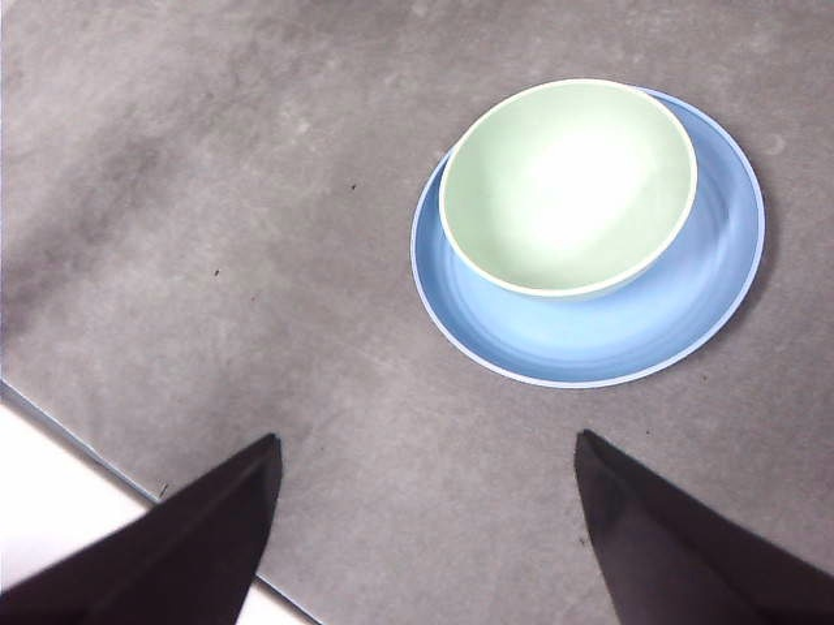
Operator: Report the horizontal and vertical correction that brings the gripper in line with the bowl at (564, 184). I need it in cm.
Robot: Right 9.0 centimeters, up 1.0 centimeters
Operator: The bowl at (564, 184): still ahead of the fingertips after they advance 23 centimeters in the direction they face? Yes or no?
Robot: Yes
